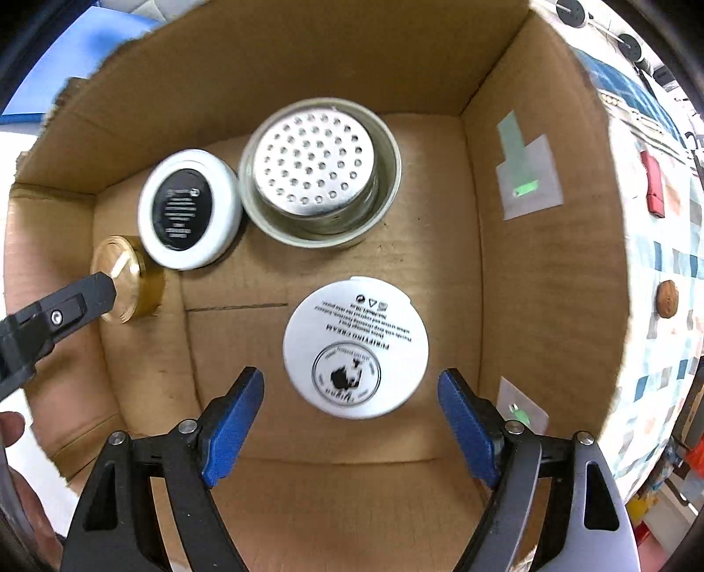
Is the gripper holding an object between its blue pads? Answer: No, nothing is gripped between the blue pads.
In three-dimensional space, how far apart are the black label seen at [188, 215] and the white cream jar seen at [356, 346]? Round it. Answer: 12cm
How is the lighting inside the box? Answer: Bright and fairly even
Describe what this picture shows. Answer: A gripper with blue pads is held over an open cardboard box containing a metal tin with a perforated top, round white containers and a small gold-coloured jar.
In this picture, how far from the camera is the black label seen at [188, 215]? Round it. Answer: 13cm
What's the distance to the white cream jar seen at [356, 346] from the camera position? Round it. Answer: 12cm
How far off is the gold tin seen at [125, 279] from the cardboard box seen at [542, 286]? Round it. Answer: 23cm
